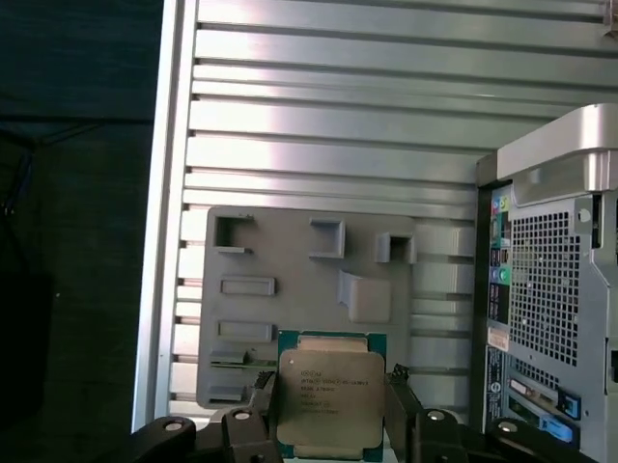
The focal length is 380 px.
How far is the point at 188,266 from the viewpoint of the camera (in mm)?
404

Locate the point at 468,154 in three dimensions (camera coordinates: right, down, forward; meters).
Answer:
(0.175, -0.089, 0.414)

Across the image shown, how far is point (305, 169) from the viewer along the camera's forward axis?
1.345 feet

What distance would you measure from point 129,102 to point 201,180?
104.5cm

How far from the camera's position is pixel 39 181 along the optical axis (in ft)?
4.084

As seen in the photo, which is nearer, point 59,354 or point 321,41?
point 321,41

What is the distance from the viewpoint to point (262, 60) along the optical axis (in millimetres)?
415

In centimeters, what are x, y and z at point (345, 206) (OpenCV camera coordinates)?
(4.0, -3.2, 41.0)

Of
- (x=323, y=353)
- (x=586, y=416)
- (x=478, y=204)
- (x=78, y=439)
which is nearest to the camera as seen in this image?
(x=323, y=353)

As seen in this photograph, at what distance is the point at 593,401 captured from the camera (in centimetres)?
24.5

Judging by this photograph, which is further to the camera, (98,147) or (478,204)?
(98,147)

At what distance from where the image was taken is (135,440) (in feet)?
0.315

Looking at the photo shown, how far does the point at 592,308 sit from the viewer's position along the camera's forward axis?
0.249m

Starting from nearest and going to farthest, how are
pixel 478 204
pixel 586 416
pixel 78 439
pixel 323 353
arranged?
1. pixel 323 353
2. pixel 586 416
3. pixel 478 204
4. pixel 78 439

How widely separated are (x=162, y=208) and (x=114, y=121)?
95.7cm

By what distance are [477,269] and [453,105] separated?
179 mm

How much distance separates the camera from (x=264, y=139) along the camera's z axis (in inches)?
16.25

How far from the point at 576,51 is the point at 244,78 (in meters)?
0.369

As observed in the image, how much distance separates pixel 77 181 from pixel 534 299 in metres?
1.346

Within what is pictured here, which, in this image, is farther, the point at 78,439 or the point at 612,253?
the point at 78,439

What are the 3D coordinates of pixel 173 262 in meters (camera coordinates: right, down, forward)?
(-0.142, 0.028, 0.403)

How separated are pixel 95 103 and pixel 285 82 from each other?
1.119m

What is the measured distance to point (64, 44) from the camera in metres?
1.268
